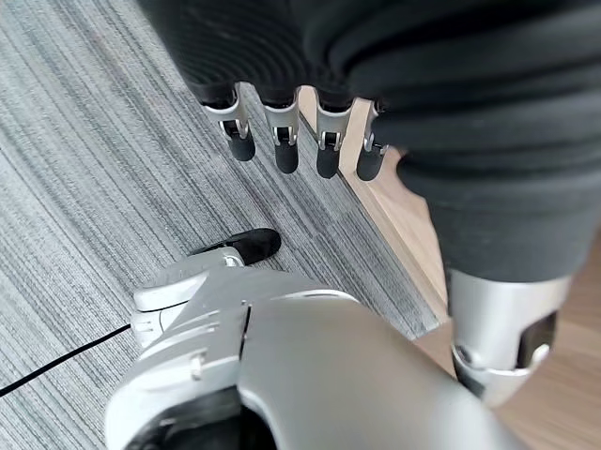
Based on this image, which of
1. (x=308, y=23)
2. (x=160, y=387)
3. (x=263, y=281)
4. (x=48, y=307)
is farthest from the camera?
(x=48, y=307)

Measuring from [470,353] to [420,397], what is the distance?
0.067 feet

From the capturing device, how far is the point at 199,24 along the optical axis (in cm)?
6.4

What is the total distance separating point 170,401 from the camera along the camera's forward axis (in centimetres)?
8.3

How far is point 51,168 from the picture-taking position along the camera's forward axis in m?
0.525

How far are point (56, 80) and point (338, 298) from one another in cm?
70.6

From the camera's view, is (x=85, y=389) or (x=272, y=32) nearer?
(x=272, y=32)

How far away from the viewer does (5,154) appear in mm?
507

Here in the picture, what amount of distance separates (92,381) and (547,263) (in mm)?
676

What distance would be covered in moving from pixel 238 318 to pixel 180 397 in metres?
0.033

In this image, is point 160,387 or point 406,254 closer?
point 160,387

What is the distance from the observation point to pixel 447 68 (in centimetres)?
4.6

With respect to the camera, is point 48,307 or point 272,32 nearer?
point 272,32

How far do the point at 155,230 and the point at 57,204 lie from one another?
16.5cm

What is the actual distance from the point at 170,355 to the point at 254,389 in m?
0.037

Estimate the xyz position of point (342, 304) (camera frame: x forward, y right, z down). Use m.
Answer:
(0.106, 0.013, 0.023)

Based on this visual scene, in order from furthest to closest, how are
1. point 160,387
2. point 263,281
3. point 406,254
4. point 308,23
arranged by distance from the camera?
point 406,254
point 263,281
point 160,387
point 308,23

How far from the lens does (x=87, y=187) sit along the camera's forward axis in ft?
1.765

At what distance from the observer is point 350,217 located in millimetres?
668

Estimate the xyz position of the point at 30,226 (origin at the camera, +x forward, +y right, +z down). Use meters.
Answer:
(0.512, -0.482, -0.026)

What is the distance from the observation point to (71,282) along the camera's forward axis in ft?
1.718

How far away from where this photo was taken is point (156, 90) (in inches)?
22.79

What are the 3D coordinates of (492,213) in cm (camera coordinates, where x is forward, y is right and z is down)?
(5.4, 3.4, -0.5)
